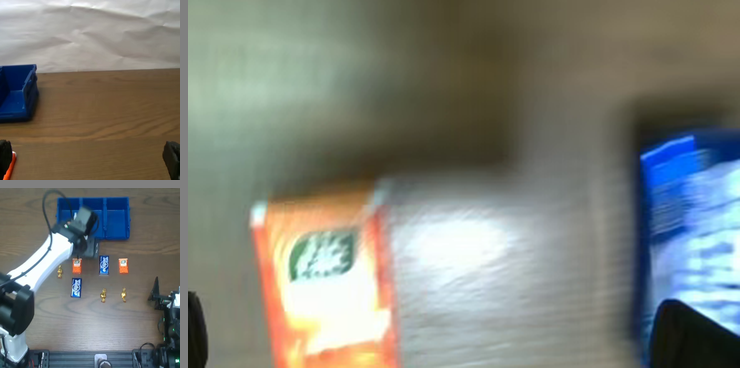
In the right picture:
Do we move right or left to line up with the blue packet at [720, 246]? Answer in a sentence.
From the hand's current position, the blue packet at [720, 246] is to the right.
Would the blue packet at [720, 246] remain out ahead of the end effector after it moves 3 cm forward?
yes
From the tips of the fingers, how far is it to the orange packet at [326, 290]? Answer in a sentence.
The Euclidean distance from the gripper fingertips to the orange packet at [326, 290] is 0.080 m.
